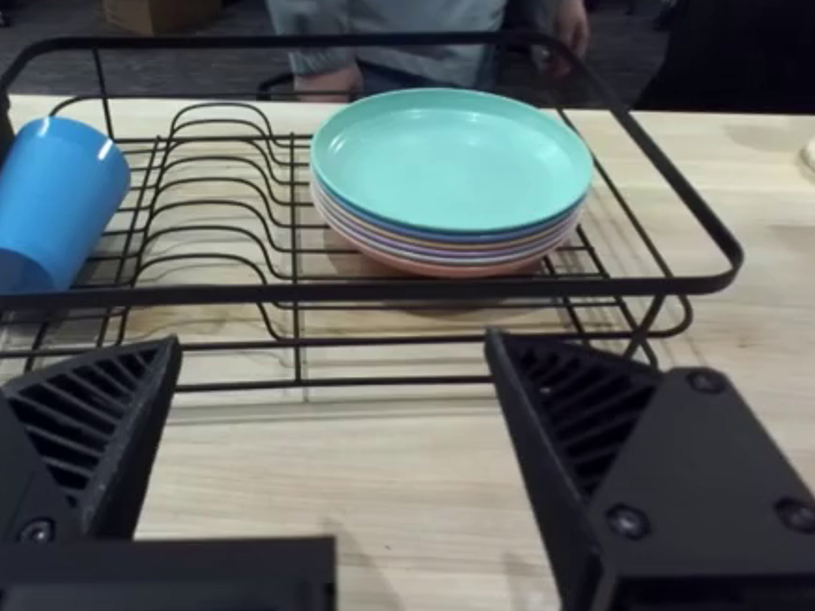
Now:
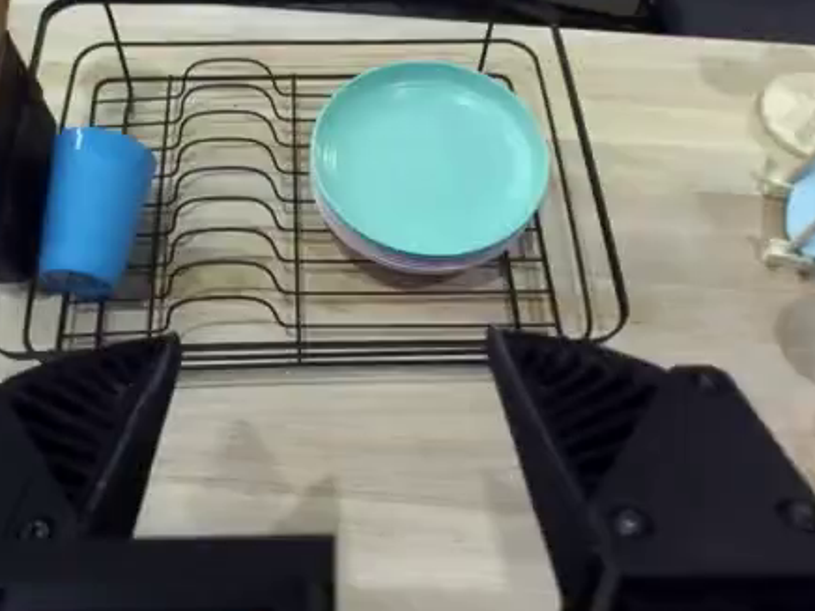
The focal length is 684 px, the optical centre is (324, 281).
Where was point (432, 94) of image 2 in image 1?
[445, 120]
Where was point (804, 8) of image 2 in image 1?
hidden
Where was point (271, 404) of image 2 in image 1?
[258, 443]
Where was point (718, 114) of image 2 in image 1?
[762, 165]
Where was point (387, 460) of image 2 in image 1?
[429, 512]
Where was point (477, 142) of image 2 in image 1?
[502, 157]
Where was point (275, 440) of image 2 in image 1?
[262, 487]
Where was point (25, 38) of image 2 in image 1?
hidden
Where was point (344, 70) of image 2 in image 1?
hidden
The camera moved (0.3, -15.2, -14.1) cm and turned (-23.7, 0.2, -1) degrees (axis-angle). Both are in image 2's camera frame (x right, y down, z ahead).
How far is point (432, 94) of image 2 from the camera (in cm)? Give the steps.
In image 1: (445, 120)
Lens distortion: small
Without the rotation = (445, 120) rotated by (23.7, -0.2, 1) degrees = (475, -230)
Disparity in y = -230 - 94 = -324 px
Pixels from centre = -230 - 281 = -511 px
Depth = (focal length * move down - pixels from centre * move ahead) / disparity = (684 * (-15.2) - (-511) * (-14.1)) / (-324) = (-10396.8 - 7205.1) / (-324) = -17601.9 / (-324) = 54.3 cm
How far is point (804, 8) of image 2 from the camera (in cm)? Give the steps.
In image 1: hidden, so can't triangulate
Depth by eye ≈ 124.2 cm
